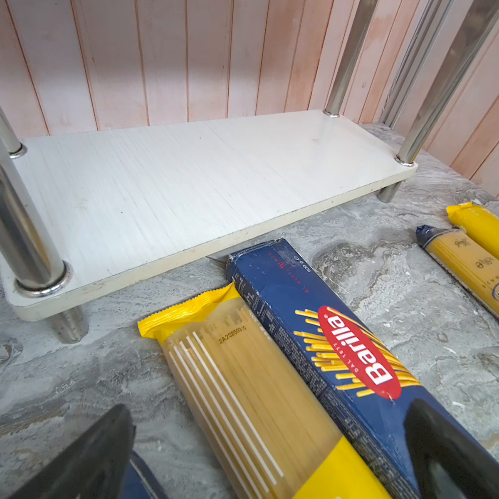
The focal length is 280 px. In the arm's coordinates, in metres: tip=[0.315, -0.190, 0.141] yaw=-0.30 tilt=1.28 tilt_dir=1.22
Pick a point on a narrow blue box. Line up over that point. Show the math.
Narrow blue box: pixel (360, 381)
Going straight down, the gripper lands at: (234, 486)
Error right in the image ~ 0.089 m
Error up in the image ~ 0.058 m
Image right, in the arm's axes = (cos(yaw), sin(yaw)) = (cos(-0.30), sin(-0.30)) = (0.955, -0.296)
Image up, in the arm's axes = (-sin(yaw), cos(yaw)) = (0.296, 0.955)
Move = error right * image right + error up * image up = 0.089 * (0.955, -0.296) + 0.058 * (0.296, 0.955) = (0.102, 0.029) m
Goal = tip + move = (0.315, -0.190) + (0.102, 0.029) = (0.417, -0.161) m
Length of the move = sqrt(0.102**2 + 0.029**2) = 0.106 m
Lined up before the move (within 0.02 m)? 0.106 >= 0.02, so no
